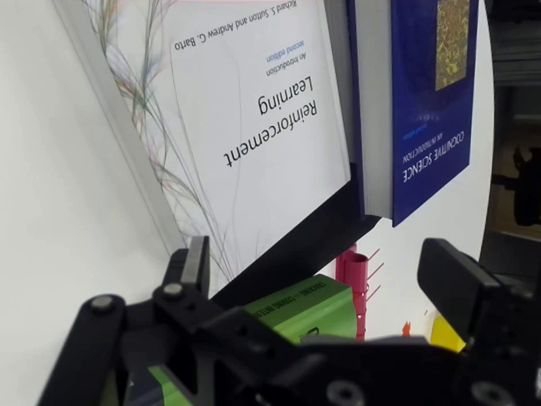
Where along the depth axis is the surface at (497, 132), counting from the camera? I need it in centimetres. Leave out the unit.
339.1

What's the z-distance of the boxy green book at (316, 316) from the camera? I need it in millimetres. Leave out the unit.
365

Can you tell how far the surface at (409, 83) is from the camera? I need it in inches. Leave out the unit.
12.7

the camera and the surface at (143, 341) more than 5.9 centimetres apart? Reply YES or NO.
YES.

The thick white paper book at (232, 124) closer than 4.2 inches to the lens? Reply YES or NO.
NO.

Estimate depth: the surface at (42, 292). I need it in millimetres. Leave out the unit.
221

